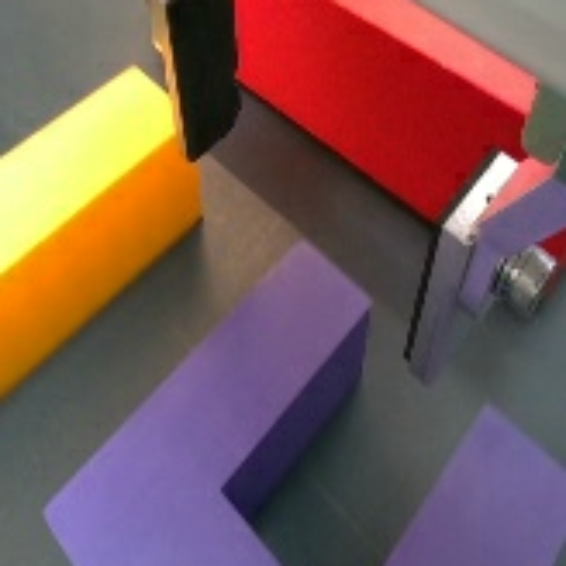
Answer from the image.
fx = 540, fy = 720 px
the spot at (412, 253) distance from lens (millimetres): 218
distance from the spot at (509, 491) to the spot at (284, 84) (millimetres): 167
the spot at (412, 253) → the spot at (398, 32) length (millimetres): 63
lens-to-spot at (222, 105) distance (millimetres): 152
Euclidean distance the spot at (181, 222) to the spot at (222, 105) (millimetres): 75
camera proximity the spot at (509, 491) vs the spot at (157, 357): spot at (509, 491)
